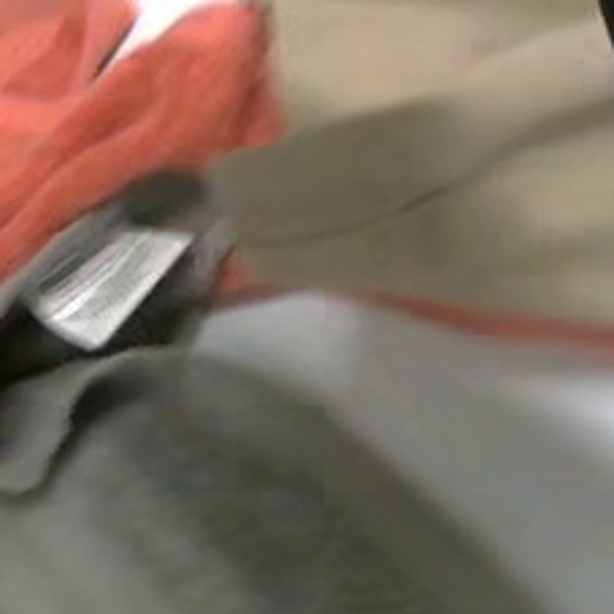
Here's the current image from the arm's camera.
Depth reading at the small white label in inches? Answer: 13.4
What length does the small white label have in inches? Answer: 1.9
